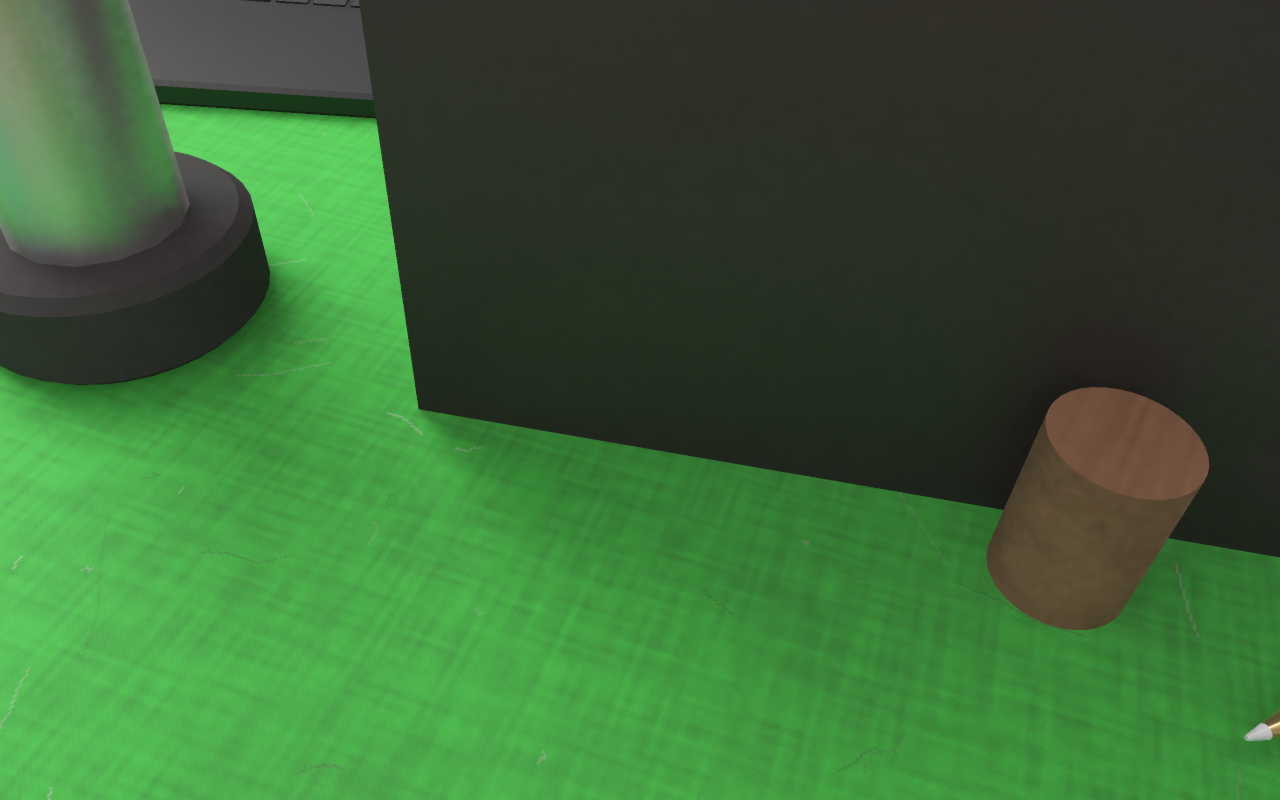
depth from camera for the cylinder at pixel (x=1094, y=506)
The range from the camera to the cylinder at pixel (x=1094, y=506) is 24.5 cm.
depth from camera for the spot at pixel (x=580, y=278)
The range from the camera to the spot at pixel (x=580, y=278) is 27.7 cm.
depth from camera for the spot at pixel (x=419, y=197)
The range from the camera to the spot at pixel (x=419, y=197) is 27.0 cm.
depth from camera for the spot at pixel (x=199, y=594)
The range from the camera to the spot at pixel (x=199, y=594) is 27.1 cm.
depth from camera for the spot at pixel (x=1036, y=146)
The range from the camera to the spot at pixel (x=1036, y=146) is 22.8 cm.
